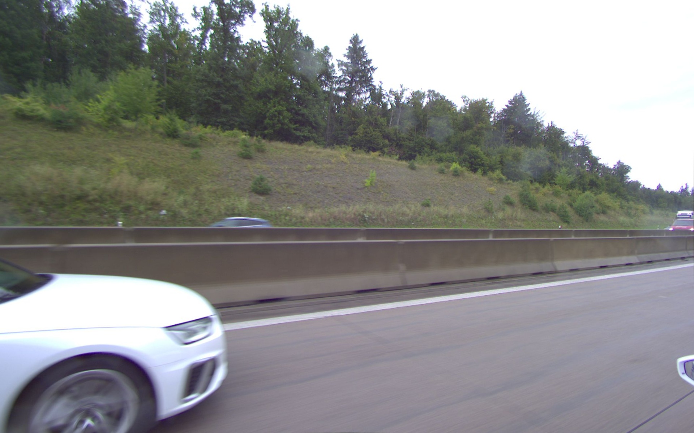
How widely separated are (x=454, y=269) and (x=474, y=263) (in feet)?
2.59

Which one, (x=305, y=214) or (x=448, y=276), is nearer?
(x=448, y=276)

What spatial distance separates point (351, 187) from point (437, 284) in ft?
105

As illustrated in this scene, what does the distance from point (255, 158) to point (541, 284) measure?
33507 millimetres

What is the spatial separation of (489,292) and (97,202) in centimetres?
2665

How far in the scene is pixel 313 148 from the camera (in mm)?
45965

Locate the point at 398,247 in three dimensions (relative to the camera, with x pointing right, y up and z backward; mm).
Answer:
(1103, -615, -7979)

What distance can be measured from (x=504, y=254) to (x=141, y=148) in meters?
32.9

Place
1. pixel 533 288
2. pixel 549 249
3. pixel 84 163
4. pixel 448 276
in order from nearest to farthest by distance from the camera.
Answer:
pixel 533 288 < pixel 448 276 < pixel 549 249 < pixel 84 163

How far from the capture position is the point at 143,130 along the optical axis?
34915 millimetres

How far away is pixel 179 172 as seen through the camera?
31.1 metres

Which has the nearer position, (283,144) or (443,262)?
(443,262)

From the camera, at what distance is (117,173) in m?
27.9

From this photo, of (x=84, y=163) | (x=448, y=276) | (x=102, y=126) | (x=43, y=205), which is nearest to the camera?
(x=448, y=276)

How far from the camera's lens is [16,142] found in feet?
89.2

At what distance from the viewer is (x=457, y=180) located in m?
54.9

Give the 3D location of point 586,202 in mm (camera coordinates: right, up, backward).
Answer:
(43137, 2965, -64743)

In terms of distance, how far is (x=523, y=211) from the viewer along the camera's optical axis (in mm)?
54393

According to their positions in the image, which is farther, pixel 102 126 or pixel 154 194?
pixel 102 126

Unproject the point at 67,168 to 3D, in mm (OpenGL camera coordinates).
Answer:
(-21249, 3671, -26756)

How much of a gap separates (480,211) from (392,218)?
1693 cm

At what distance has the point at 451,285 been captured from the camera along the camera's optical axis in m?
8.11

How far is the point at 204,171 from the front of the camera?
3250 centimetres
